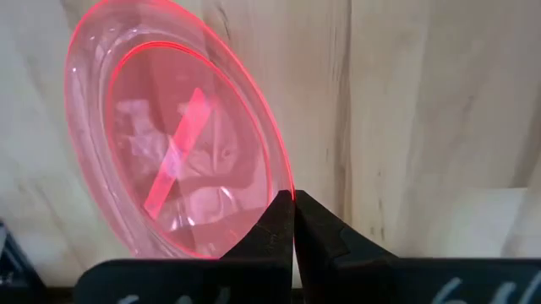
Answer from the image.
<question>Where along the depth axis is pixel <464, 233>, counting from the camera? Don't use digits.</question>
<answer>Twenty-three centimetres</answer>
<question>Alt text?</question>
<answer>A black gripper holds the rim of a see-through pink dish over a pale wood-grain surface.</answer>
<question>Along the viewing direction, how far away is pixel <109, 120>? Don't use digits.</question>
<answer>Twenty centimetres</answer>
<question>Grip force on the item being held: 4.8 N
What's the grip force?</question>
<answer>4.8 N</answer>
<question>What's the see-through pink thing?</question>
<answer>It's a round, translucent pink plastic dish or bowl.</answer>
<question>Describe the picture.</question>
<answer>In this close-up, a dark gripper at the bottom grasps the edge of a translucent pink plastic dish, with a light wood-grain surface behind it.</answer>
